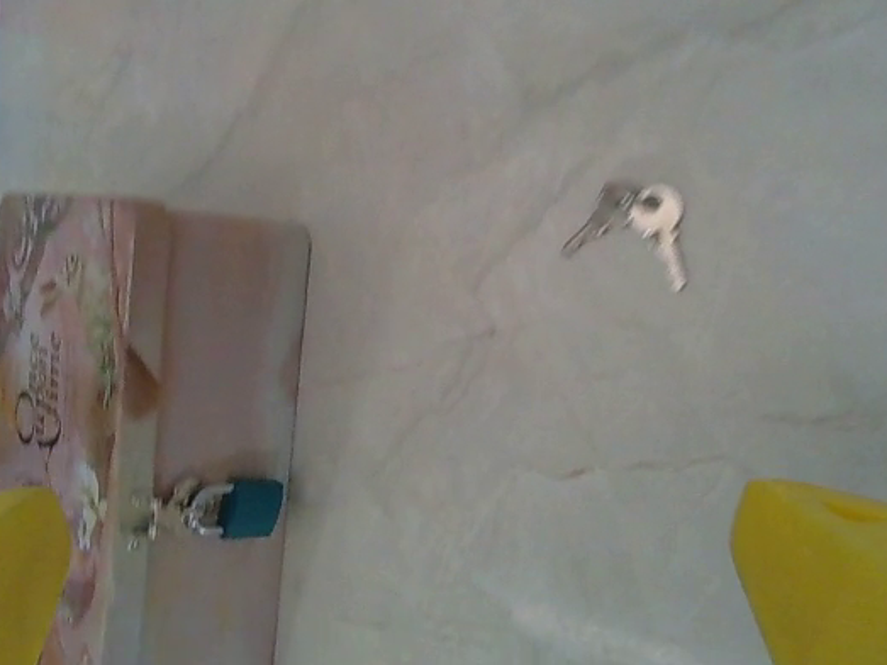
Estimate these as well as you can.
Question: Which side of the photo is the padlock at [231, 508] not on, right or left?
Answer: Right.

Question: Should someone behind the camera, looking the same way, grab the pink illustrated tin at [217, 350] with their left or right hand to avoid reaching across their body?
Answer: Left.

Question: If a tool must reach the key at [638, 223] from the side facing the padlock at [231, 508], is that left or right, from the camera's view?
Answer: Left.

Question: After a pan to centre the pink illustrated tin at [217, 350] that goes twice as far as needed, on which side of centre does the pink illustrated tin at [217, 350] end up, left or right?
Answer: Right.

